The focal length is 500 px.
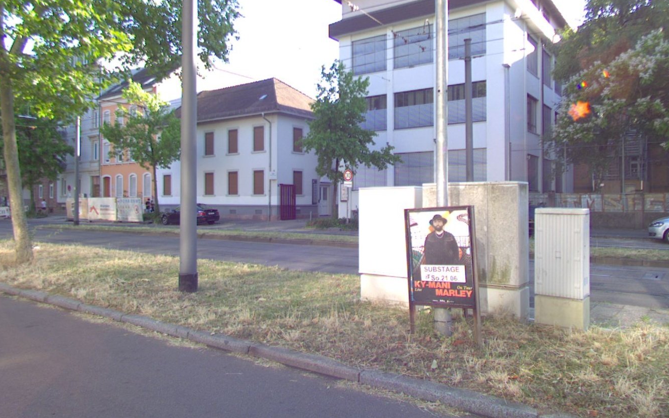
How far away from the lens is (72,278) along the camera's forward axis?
8353mm

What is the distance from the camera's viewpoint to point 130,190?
48148mm

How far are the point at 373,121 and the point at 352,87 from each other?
4.84 metres

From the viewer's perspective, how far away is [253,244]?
1899 centimetres

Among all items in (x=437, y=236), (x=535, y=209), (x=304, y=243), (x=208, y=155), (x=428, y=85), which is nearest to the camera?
(x=437, y=236)

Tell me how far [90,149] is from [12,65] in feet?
150

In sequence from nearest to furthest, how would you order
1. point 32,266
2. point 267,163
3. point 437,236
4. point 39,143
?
1. point 437,236
2. point 32,266
3. point 267,163
4. point 39,143

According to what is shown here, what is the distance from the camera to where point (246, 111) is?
38228 millimetres

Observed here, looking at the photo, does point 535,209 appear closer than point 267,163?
Yes

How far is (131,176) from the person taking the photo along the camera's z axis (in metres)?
47.7

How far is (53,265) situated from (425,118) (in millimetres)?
23885

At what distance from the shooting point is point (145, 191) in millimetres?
46821

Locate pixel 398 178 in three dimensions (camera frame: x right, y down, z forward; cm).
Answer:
(395, -187, 3107)

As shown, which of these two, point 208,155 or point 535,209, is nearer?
point 535,209

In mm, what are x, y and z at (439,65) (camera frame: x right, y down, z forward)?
(982, -1298, 4645)

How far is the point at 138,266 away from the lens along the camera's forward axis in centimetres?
951

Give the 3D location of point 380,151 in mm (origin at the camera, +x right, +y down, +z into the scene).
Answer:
(2606, -3163, 27967)

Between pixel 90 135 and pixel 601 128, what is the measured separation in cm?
4718

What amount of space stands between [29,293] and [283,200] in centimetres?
2957

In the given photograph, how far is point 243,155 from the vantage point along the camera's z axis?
38893 millimetres

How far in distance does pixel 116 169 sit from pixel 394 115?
30865 millimetres

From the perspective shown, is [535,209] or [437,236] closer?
[437,236]

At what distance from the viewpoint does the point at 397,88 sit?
102ft
